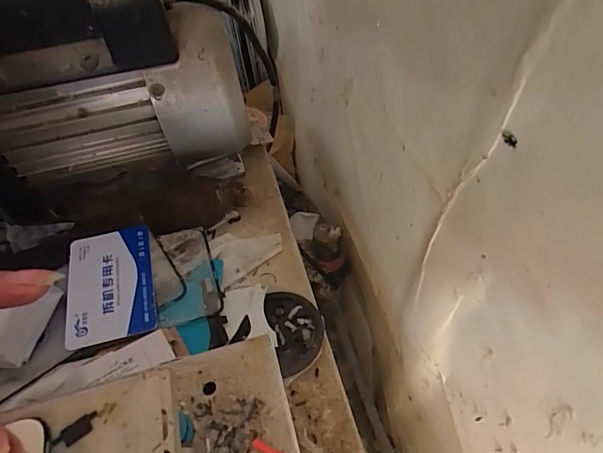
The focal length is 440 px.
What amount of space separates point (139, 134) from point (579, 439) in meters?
0.29

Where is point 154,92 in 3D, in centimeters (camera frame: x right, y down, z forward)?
(-9.3, -8.5, 28.0)

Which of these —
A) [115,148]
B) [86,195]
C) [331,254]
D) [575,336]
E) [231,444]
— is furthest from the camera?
[331,254]

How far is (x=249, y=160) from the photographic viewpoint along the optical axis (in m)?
0.40

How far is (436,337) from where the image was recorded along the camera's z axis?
250 mm

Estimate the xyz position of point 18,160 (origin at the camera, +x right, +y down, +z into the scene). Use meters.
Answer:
(-0.188, -0.044, 0.293)

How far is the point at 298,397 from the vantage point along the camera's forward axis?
0.26 metres

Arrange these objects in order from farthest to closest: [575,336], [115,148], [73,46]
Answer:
[115,148] → [73,46] → [575,336]

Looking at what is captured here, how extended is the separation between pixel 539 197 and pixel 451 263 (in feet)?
0.25

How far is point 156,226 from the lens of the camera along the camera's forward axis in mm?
324

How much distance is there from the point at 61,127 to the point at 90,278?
0.329 ft

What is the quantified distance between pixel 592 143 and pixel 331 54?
0.26 meters

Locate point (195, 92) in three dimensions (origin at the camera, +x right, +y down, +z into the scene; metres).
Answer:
(-0.068, -0.086, 0.283)

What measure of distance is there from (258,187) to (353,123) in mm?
96

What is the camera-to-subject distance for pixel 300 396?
0.26m

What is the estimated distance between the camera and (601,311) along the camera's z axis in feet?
0.41

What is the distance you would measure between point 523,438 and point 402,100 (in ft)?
0.56

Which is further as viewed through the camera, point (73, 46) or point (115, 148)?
point (115, 148)

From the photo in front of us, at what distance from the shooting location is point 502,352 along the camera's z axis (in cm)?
19.0

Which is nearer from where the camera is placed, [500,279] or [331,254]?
[500,279]

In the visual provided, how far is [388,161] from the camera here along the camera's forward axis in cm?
27.3

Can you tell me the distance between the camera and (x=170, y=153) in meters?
0.32

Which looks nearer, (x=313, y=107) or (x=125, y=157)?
(x=125, y=157)
